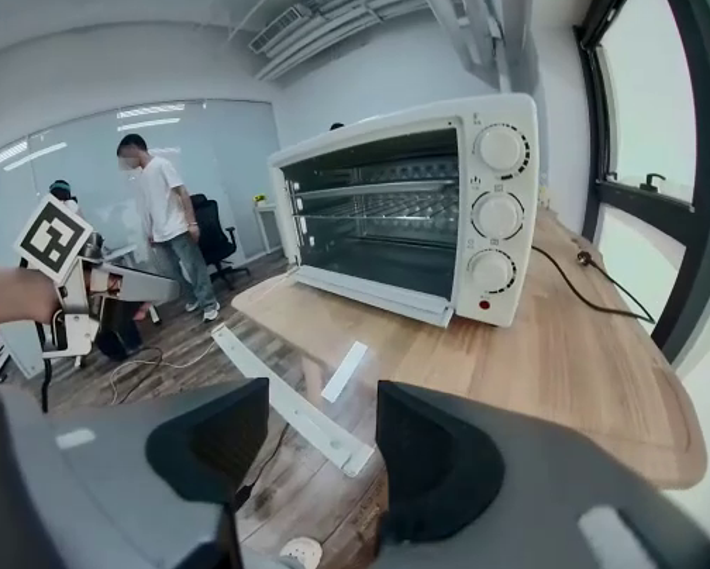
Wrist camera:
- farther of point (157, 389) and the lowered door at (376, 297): point (157, 389)
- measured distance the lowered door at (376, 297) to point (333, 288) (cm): 9
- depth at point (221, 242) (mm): 2127
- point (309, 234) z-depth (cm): 45
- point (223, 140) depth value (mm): 2056
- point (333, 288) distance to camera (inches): 15
